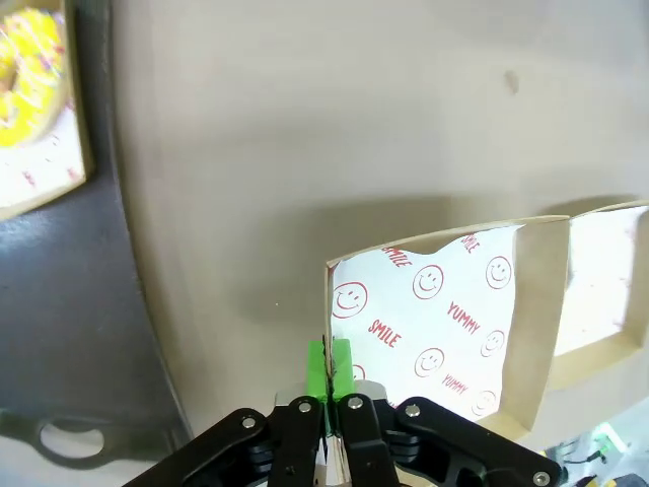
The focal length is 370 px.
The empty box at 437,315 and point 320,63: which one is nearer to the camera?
The empty box at 437,315
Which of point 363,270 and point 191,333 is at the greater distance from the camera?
Point 191,333
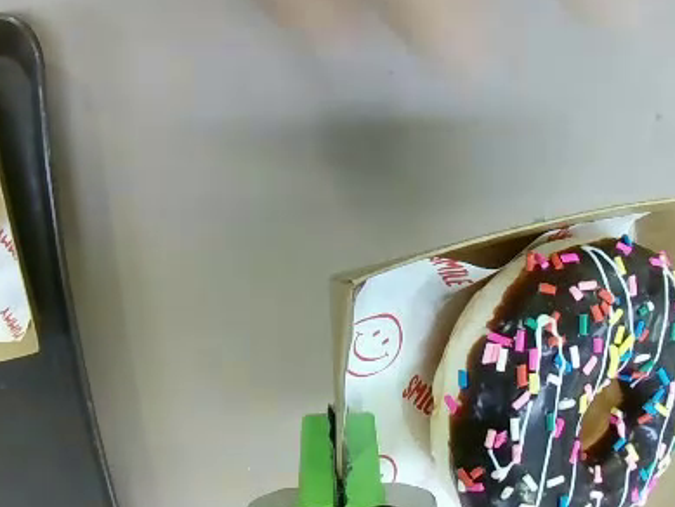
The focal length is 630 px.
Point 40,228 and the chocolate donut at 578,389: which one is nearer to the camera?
The chocolate donut at 578,389
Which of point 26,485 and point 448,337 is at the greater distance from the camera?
Point 26,485
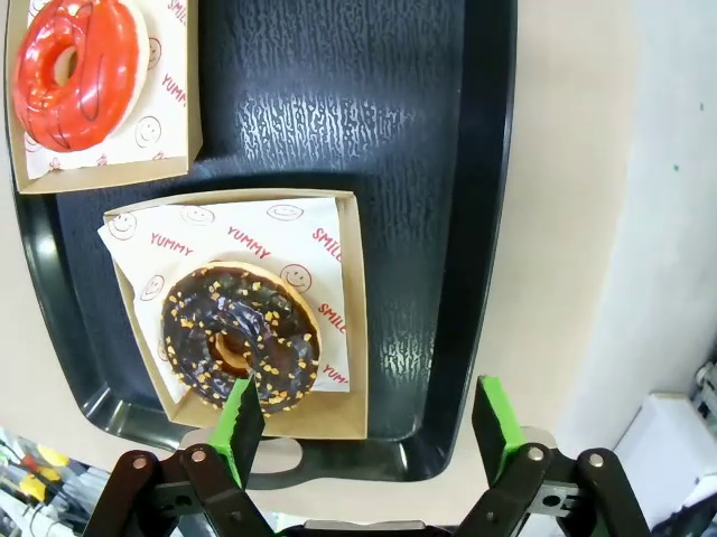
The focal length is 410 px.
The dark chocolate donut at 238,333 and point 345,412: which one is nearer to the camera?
The dark chocolate donut at 238,333
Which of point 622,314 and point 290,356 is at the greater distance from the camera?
Point 622,314
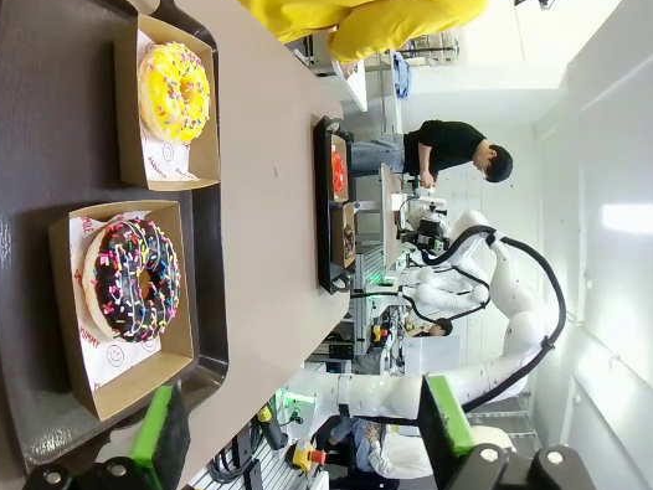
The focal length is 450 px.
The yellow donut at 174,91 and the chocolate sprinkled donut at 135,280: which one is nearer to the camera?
The chocolate sprinkled donut
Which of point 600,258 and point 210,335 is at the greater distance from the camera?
Point 600,258
